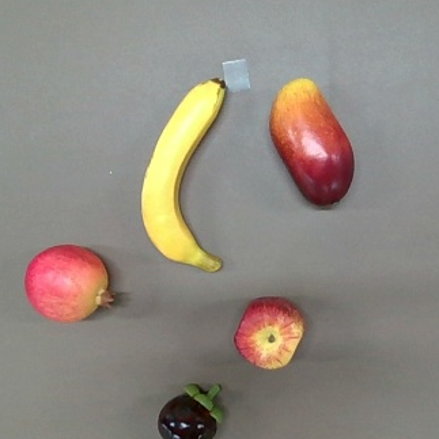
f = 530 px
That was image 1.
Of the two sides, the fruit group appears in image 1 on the right.
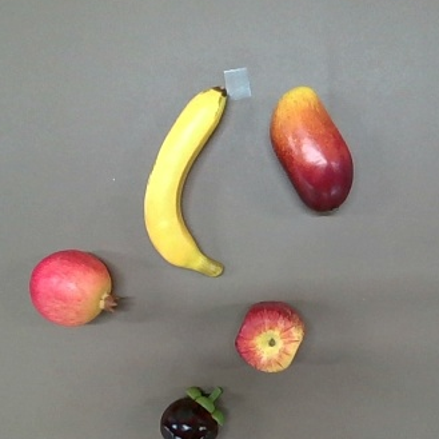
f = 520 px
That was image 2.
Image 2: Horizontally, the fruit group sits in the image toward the right.
